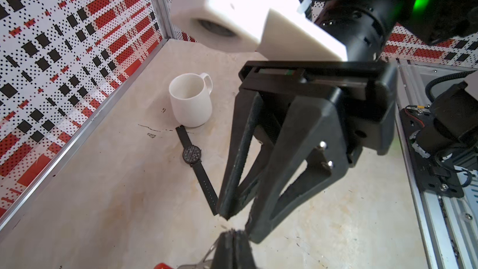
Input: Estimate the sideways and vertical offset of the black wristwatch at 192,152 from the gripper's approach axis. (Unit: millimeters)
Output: The in-plane displacement from the gripper axis to the black wristwatch at 192,152 amounts to 83 millimeters to the left and 142 millimeters down.
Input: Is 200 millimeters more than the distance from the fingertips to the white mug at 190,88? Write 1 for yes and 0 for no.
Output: 0
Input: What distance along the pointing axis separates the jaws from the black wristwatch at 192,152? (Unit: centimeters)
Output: Around 30.4 centimeters to go.
